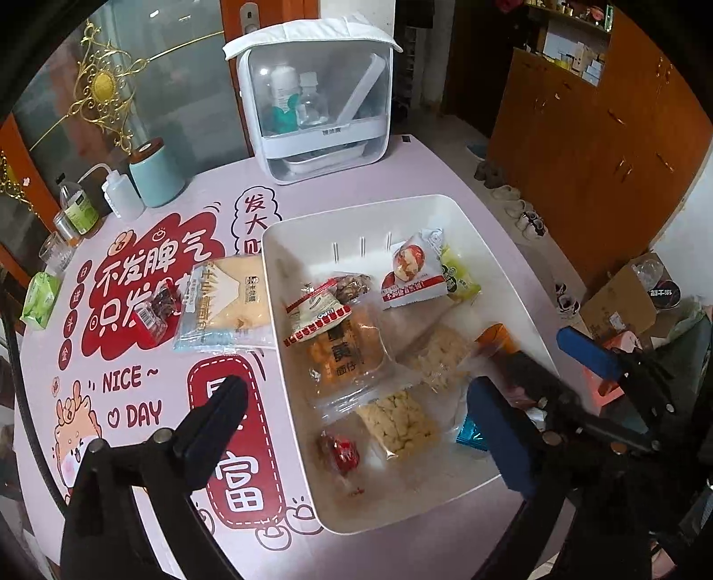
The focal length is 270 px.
the depth at the teal canister @ (156, 174)?
Approx. 41.1cm

the depth at the white tray @ (276, 312)?
Approx. 25.7cm

the depth at the pale cracker packet @ (231, 298)?
Approx. 31.8cm

the depth at the small dark-red packet @ (338, 450)?
Approx. 24.0cm

the depth at the small red packet @ (153, 312)?
Approx. 33.4cm

